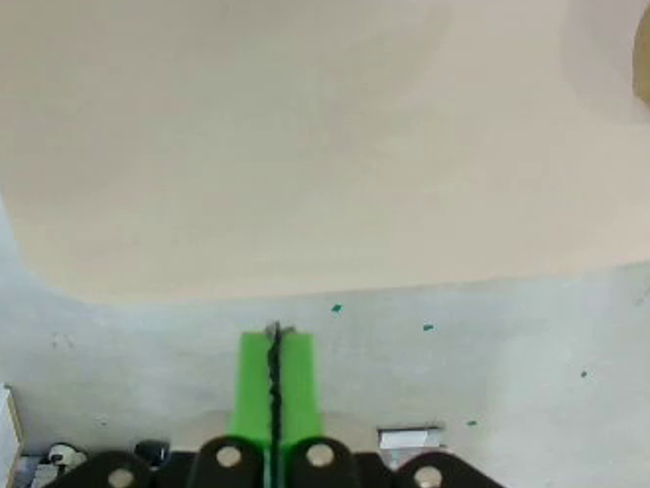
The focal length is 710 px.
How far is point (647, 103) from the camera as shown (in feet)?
1.313

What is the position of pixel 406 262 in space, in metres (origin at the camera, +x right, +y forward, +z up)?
(0.055, 0.469, -0.013)

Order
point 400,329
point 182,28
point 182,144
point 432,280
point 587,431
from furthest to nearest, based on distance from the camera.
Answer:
point 587,431, point 400,329, point 432,280, point 182,144, point 182,28

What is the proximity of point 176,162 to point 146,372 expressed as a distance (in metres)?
1.432

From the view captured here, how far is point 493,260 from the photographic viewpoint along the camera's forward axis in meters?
0.475

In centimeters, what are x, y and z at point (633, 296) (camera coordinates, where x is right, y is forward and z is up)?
(80.7, 172.1, -14.7)

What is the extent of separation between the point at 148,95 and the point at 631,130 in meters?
0.304

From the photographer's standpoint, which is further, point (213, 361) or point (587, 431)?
point (587, 431)

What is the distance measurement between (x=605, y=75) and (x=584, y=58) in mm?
21

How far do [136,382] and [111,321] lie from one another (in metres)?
0.215

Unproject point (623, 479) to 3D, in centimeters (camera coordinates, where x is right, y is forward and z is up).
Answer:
(105.3, 222.3, -82.7)

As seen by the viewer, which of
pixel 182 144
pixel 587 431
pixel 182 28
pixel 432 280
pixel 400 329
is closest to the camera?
pixel 182 28

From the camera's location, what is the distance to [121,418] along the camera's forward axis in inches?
72.39

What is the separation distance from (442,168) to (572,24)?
0.389ft

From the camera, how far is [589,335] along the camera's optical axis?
1.781 meters

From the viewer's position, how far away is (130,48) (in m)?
0.370

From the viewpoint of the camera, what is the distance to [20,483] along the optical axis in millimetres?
1883

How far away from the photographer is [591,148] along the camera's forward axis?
1.414ft

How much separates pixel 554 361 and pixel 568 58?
1566 millimetres

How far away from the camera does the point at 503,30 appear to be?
38.2 cm

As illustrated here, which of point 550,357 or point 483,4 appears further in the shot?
point 550,357

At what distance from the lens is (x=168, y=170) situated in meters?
0.415
